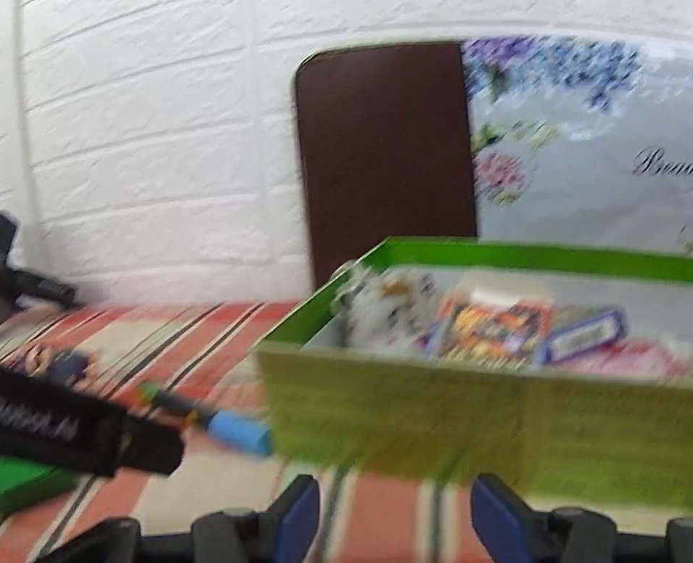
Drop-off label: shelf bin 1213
Question: quick check: point (83, 499) or the point at pixel (541, 436) closer to cam?
Answer: The point at pixel (541, 436) is in front.

Question: What's the camera's distance to point (441, 3)?
Answer: Estimated at 0.478m.

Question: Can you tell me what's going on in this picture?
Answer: Black and blue gripper parts reach over a striped cloth where an open green-edged box holds small packages, with a white brick-patterned wall behind.

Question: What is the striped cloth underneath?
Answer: the open box and a few small items

Question: Who's closer to the camera, point (72, 270) or point (328, 98)?
Answer: Point (328, 98) is nearer.

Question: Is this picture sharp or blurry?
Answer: Blurry

Question: Can you measure point (72, 270) to the point at pixel (541, 436)?
Answer: Best guess: 0.623m.

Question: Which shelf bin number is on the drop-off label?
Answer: bin 1213

